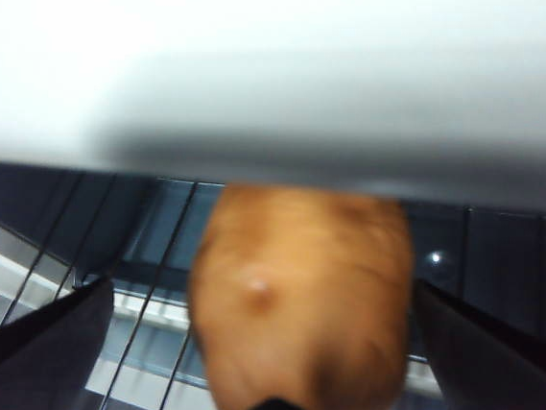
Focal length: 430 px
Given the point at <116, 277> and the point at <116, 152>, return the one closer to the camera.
The point at <116, 152>
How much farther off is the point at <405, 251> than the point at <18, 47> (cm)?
About 5.3 centimeters
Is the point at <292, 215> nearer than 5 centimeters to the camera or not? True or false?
False
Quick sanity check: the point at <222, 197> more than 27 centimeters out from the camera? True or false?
False
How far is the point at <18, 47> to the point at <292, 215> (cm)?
About 6.3 centimeters
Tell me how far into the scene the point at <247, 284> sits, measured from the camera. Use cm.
About 9.3 centimeters
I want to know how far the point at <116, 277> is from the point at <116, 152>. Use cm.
About 19.0 centimeters
